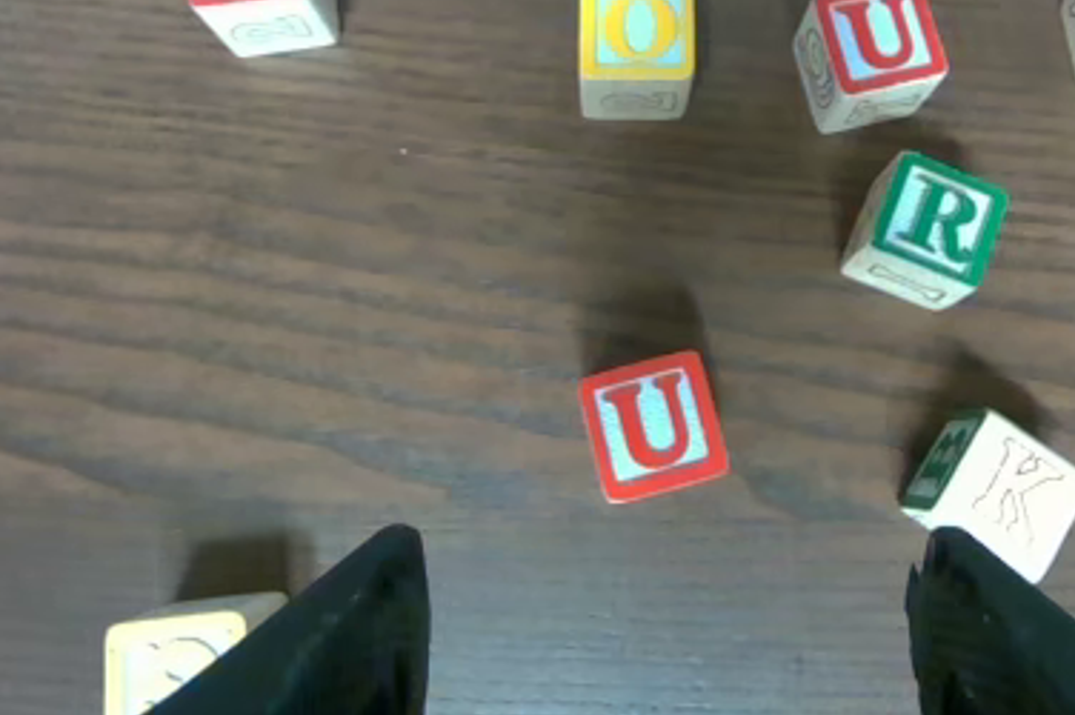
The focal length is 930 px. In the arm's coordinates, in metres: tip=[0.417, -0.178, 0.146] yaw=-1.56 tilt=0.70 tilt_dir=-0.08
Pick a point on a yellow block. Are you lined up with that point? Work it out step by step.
Yellow block: at (636, 4)
Going straight down, the gripper lands at: (612, 521)
Offset right in the image ~ 0.001 m
Offset up in the image ~ 0.130 m
Image right, in the arm's axes = (cos(yaw), sin(yaw)) = (cos(-1.56), sin(-1.56)) = (0.011, -1.000)
Image up, in the arm's axes = (-sin(yaw), cos(yaw)) = (1.000, 0.011)
Move = offset right * image right + offset up * image up = 0.001 * (0.011, -1.000) + 0.130 * (1.000, 0.011) = (0.130, 0.000) m
Goal = tip + move = (0.417, -0.178) + (0.130, 0.000) = (0.547, -0.178) m
Length of the move = sqrt(0.130**2 + 0.000**2) = 0.130 m
Lined up (within 0.02 m)? 0.130 >= 0.02, so no
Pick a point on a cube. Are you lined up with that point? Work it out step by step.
Cube: at (996, 484)
Going straight down, the gripper lands at: (612, 521)
Offset right in the image ~ 0.089 m
Offset up in the image ~ 0.010 m
Image right, in the arm's axes = (cos(yaw), sin(yaw)) = (cos(-1.56), sin(-1.56)) = (0.011, -1.000)
Image up, in the arm's axes = (-sin(yaw), cos(yaw)) = (1.000, 0.011)
Move = offset right * image right + offset up * image up = 0.089 * (0.011, -1.000) + 0.010 * (1.000, 0.011) = (0.011, -0.089) m
Goal = tip + move = (0.417, -0.178) + (0.011, -0.089) = (0.428, -0.267) m
Length of the move = sqrt(0.011**2 + (-0.089)**2) = 0.090 m
Lined up (within 0.02 m)? 0.090 >= 0.02, so no
